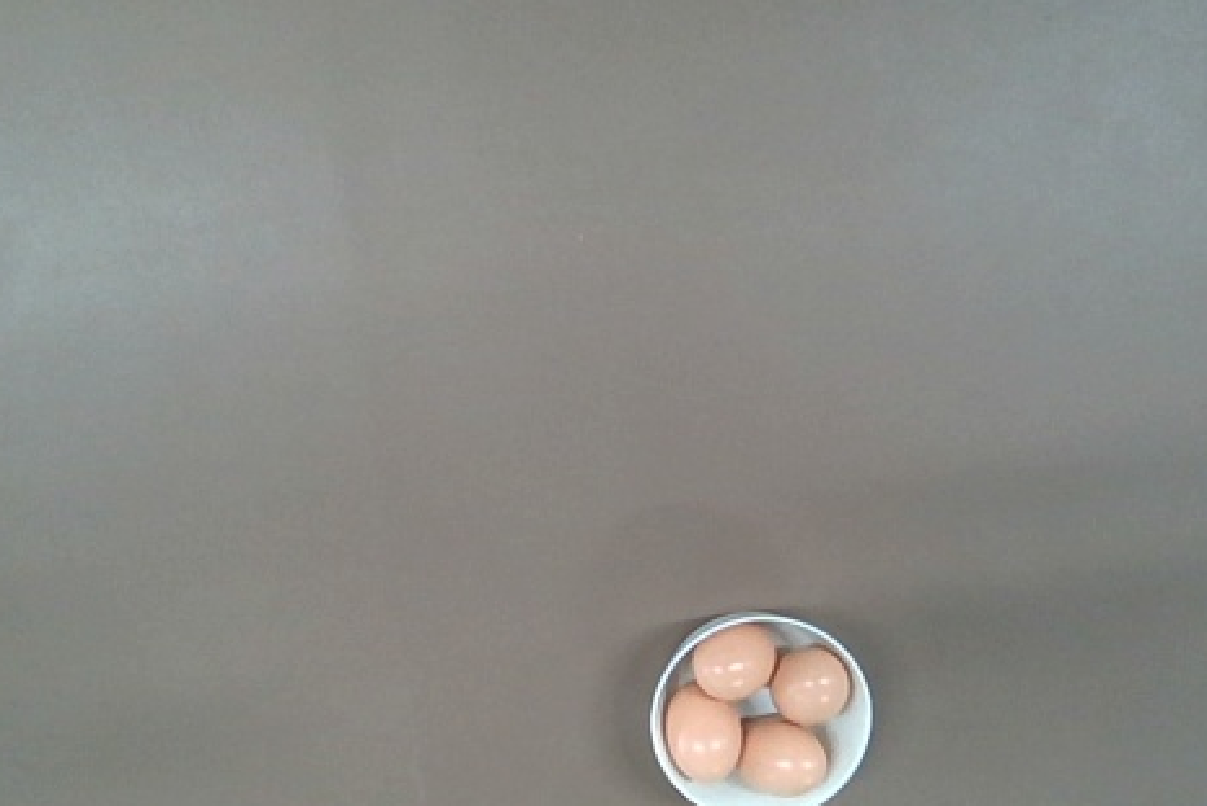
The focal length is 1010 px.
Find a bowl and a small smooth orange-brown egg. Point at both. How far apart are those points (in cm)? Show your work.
Bowl: pixel (726, 799), depth ≈ 54.2 cm
Small smooth orange-brown egg: pixel (814, 682), depth ≈ 52.7 cm
Difference in the image plane ≈ 7.9 cm
Depth difference = 54.2 − 52.7 = 1.5 cm
Distance = √(difference in the image plane² + depth difference²) = √(7.9² + 1.5²) = 8.0 cm
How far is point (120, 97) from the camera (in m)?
0.533
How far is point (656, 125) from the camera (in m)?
0.528
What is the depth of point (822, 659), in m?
0.533
